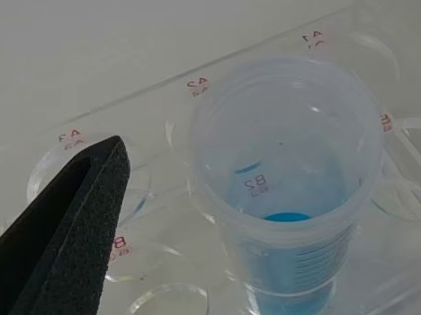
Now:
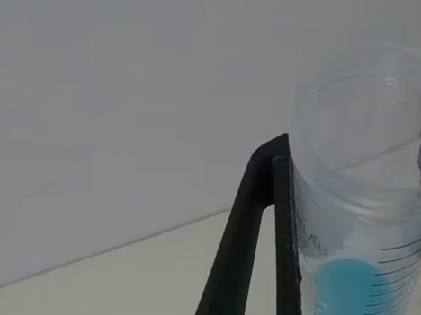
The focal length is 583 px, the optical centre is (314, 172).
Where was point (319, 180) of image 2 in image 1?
moved
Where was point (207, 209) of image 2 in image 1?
out of view
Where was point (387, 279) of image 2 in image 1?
moved
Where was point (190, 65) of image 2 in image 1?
out of view
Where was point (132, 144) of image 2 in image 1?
out of view
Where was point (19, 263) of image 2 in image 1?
out of view
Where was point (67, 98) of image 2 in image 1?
out of view
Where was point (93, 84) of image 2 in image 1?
out of view
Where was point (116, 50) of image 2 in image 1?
out of view
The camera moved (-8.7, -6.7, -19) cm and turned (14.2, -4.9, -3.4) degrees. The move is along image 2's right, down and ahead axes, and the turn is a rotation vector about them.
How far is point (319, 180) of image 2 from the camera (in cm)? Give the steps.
Same point in image 1: it moved, so can't triangulate
Depth ≈ 10.1 cm
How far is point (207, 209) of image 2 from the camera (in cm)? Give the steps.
Same point in image 1: out of view, so can't triangulate
Depth ≈ 50.4 cm
